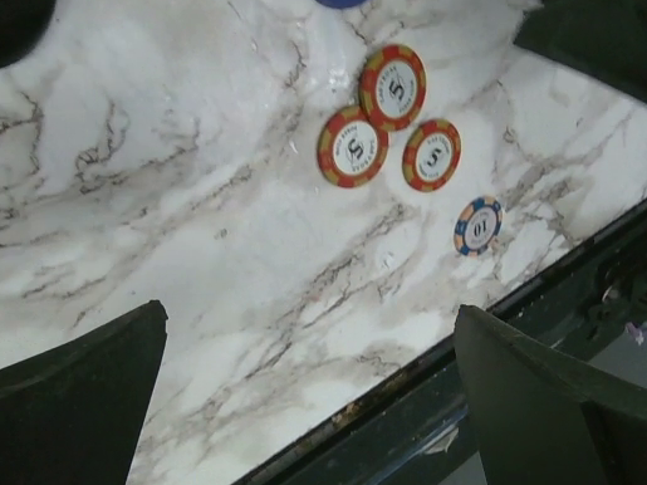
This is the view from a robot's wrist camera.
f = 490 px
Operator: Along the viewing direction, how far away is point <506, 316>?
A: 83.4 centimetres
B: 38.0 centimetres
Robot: B
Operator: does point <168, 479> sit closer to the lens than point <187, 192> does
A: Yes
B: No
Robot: B
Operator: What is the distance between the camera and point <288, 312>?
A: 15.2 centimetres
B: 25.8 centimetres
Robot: B
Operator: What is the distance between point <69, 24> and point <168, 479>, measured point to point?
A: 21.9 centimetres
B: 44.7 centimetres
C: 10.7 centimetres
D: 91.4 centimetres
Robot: A
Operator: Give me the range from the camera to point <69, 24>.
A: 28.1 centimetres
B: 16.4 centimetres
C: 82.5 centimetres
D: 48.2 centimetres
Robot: B
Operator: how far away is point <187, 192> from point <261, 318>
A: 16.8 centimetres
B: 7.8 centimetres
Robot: B
